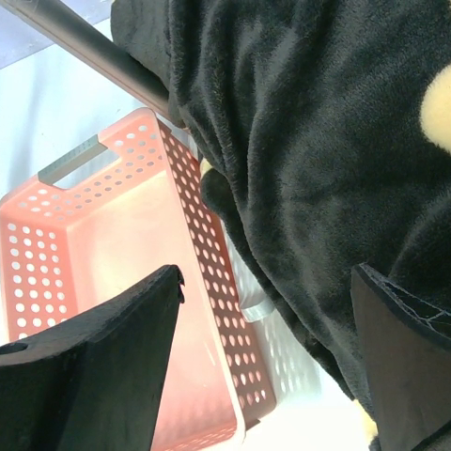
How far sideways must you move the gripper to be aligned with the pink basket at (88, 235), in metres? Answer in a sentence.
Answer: Measured left/right from the fingertips, the pink basket at (88, 235) sits 0.205 m left.
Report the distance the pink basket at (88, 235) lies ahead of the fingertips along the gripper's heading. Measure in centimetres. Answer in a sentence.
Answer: Only counting the approach direction, the pink basket at (88, 235) is forward of the fingertip plane by 20.6 cm.
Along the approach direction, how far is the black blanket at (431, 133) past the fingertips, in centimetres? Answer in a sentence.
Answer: Only counting the approach direction, the black blanket at (431, 133) is forward of the fingertip plane by 3.7 cm.
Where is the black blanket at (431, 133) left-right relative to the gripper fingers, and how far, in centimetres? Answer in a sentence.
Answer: The arm's lateral step to align the jaws with the black blanket at (431, 133) is 6.1 cm right.
